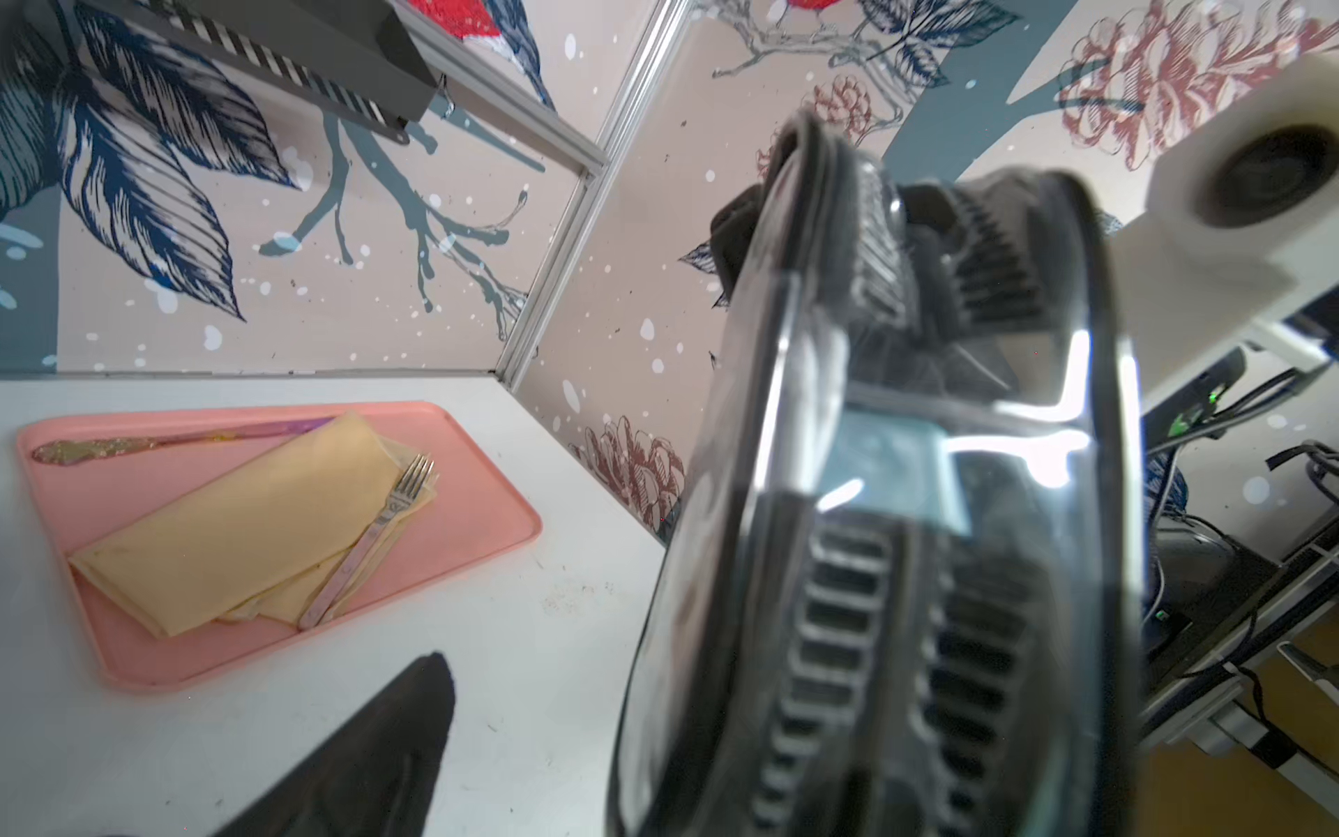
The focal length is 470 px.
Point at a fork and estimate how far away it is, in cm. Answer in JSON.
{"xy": [406, 489], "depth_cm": 52.9}
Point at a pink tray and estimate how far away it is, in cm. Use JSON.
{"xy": [188, 655], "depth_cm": 31.9}
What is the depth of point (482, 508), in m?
0.586
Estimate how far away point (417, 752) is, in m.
0.084
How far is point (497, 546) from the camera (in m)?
0.549
